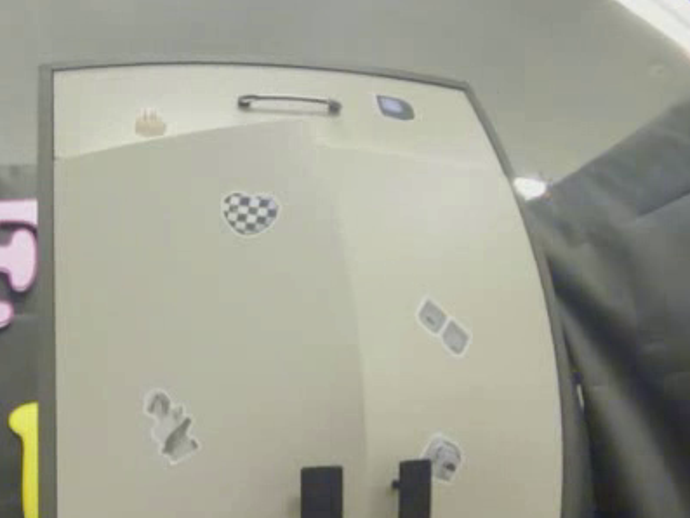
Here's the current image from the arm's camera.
The spot at pixel (369, 58) and the white cabinet at (155, 101): which one is nearer to the camera? -> the white cabinet at (155, 101)
The spot at pixel (490, 157) and the spot at pixel (452, 219): which one is nearer to the camera? -> the spot at pixel (452, 219)
The spot at pixel (6, 397) and the spot at pixel (134, 405): which one is nearer to the camera? -> the spot at pixel (134, 405)
The spot at pixel (119, 258) is how far from the camera? -> about 0.477 m
